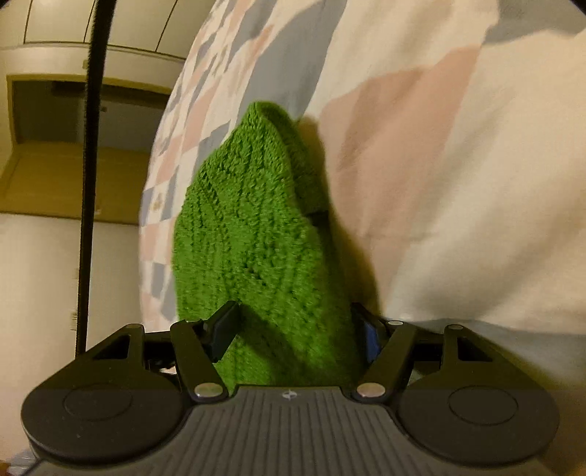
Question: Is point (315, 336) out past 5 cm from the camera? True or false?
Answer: true

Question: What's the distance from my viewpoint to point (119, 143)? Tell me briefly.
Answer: Maybe 308.4 cm.

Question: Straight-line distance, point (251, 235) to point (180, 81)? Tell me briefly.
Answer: The distance is about 111.4 cm.

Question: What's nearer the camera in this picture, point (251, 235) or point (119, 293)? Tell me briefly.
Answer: It's point (251, 235).

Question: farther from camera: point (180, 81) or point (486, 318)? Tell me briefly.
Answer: Farther: point (180, 81)

